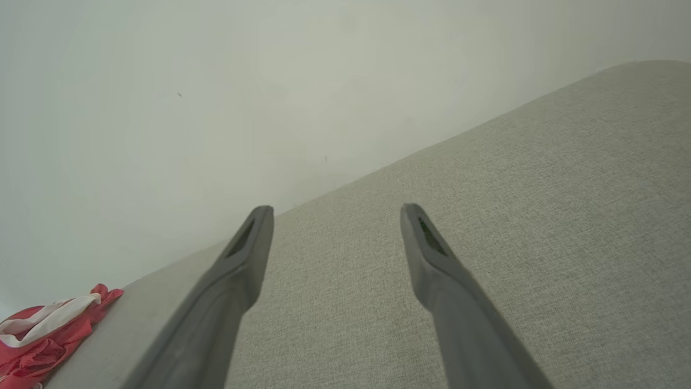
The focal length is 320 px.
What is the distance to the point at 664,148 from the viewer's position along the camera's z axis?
24.3 cm

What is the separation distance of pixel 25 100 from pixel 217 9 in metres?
0.459

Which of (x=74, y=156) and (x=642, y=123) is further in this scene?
(x=74, y=156)

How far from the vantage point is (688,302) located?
0.160 m

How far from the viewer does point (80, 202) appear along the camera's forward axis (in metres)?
0.732

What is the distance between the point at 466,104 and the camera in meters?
0.586

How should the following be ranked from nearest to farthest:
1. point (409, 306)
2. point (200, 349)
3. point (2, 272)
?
point (200, 349) < point (409, 306) < point (2, 272)

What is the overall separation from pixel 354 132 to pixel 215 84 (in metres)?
0.277

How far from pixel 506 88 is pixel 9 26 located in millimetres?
926

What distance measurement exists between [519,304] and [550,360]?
3.6 cm

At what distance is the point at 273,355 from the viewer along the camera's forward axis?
267 mm

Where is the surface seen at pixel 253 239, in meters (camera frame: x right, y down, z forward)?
(-0.026, 0.013, 0.092)

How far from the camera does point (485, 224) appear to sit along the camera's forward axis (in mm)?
267

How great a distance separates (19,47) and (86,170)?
0.264m

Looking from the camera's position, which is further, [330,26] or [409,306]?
[330,26]

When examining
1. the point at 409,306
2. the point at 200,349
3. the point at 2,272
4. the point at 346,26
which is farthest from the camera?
the point at 2,272

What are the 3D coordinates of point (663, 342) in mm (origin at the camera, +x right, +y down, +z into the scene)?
(160, 75, 154)

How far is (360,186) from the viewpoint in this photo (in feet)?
1.493

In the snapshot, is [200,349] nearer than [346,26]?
Yes

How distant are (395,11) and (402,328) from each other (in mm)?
493

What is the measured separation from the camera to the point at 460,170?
0.352m

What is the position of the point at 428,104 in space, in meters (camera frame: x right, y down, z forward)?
(0.155, -0.169, 0.590)

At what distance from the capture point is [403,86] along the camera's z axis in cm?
57.5
